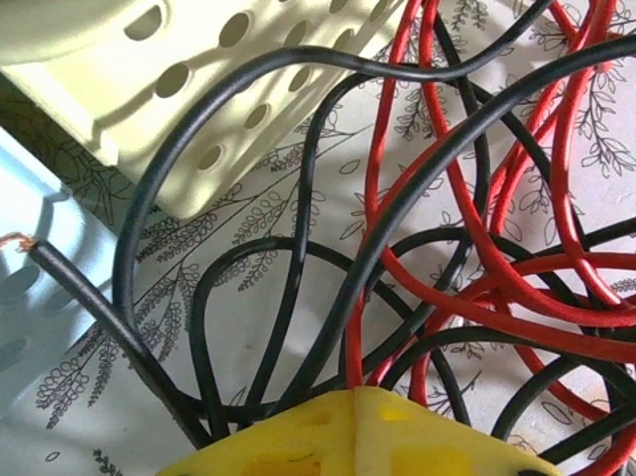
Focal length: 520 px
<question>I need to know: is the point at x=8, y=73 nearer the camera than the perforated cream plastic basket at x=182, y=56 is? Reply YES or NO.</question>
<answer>YES</answer>
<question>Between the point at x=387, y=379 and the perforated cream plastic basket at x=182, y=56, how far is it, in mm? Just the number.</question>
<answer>75</answer>
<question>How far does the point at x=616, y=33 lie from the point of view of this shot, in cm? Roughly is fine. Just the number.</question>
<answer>15</answer>
